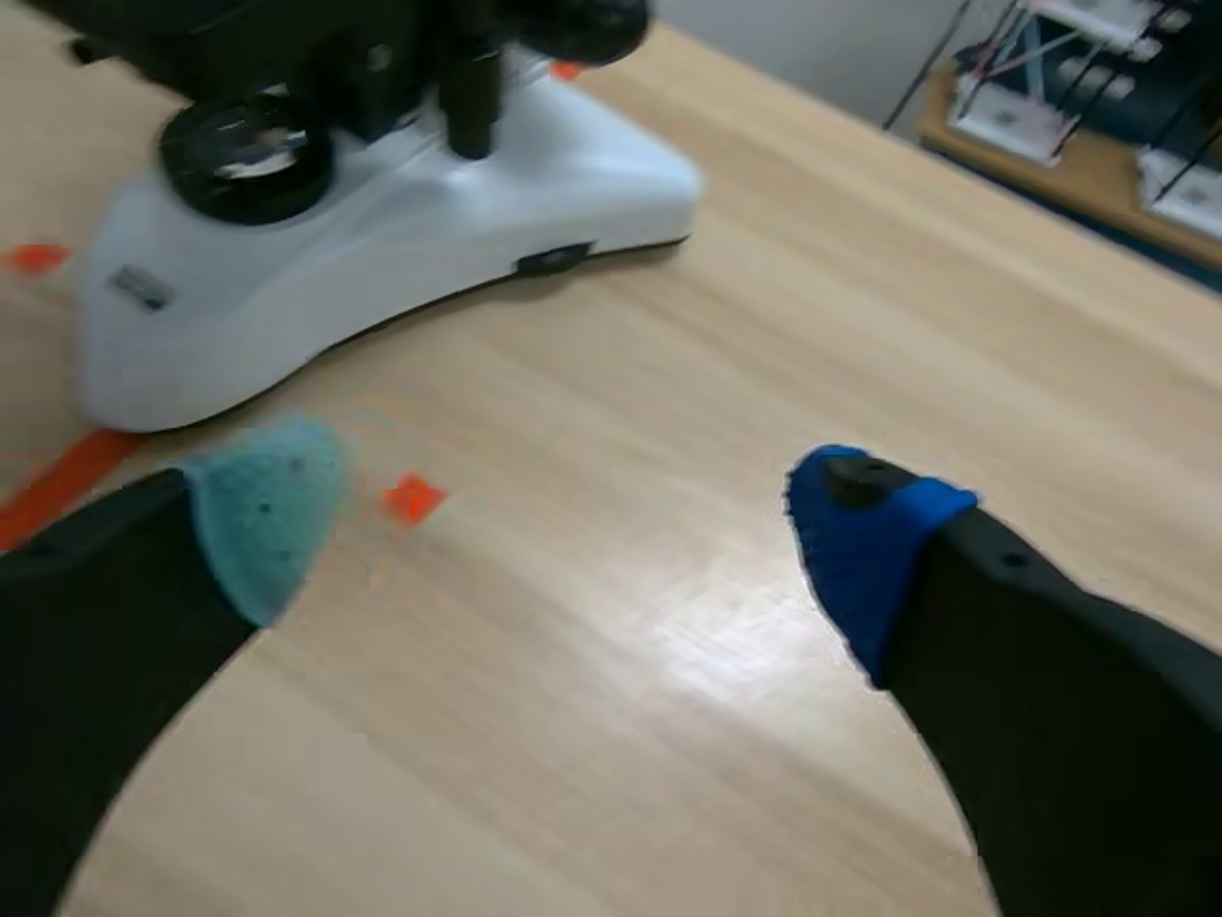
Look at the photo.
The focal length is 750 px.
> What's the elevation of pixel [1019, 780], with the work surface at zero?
Its height is 21.3 centimeters.
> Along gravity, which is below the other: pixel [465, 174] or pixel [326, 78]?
Pixel [465, 174] is lower.
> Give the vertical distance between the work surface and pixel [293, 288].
It's 5.8 centimeters up.
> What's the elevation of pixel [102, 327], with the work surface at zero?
Its height is 4.8 centimeters.
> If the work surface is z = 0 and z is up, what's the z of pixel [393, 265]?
Its height is 4.8 centimeters.
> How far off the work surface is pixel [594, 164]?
It's 5.3 centimeters up.
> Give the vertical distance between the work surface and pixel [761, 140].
Its height is 0.0 centimeters.
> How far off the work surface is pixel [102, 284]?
It's 5.4 centimeters up.
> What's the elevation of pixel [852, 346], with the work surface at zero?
Its height is 0.0 centimeters.
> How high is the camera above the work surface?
It's 29.2 centimeters up.
